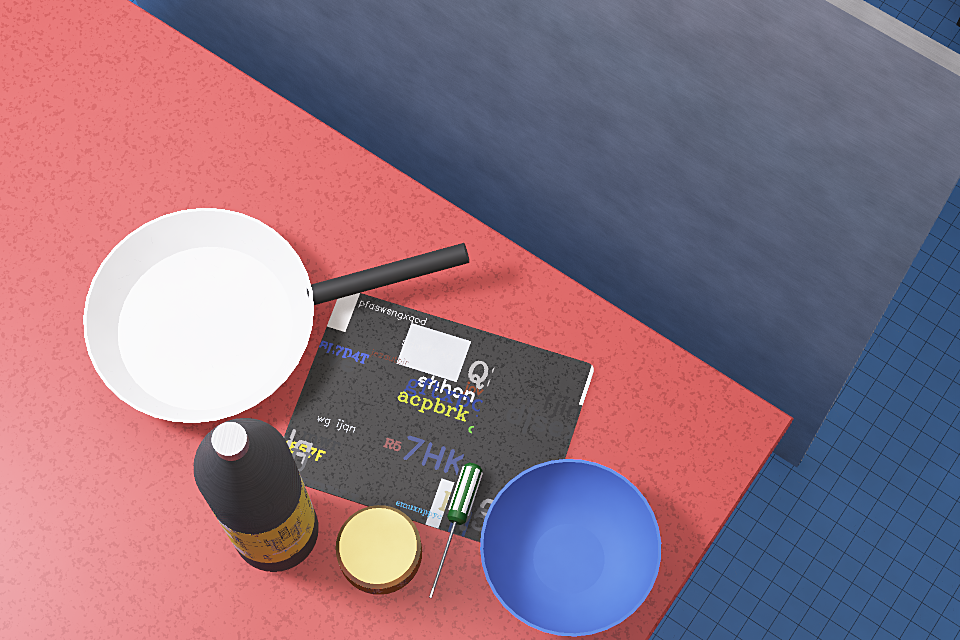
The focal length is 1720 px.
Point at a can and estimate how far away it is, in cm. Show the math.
Position in the image: (379, 549)
Edges: (379, 505), (379, 594)
Size in the image = 594 − 505 = 89 px
Actual size ≈ 8.9 cm
Distance = focal length × actual size ÷ size in the image = 1720 × 8.9 ÷ 89 = 172.0 cm
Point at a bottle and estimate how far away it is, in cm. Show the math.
Position in the image: (257, 493)
Edges: (215, 516), (299, 474)
Size in the image = √((299 − 215)² + (516 − 474)²) = 94 px
Actual size ≈ 8.3 cm
Distance = focal length × actual size ÷ size in the image = 1720 × 8.3 ÷ 94 = 151.9 cm
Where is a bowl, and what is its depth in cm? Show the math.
Position in the image: (570, 547)
Edges: (480, 547), (660, 547)
Size in the image = 660 − 480 = 180 px
Actual size ≈ 17.7 cm
Distance = focal length × actual size ÷ size in the image = 1720 × 17.7 ÷ 180 = 169.1 cm
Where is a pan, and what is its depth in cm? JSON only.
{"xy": [214, 312], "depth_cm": 183.1}
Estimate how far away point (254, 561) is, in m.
1.700
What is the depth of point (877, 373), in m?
2.751
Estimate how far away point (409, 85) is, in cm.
239.0
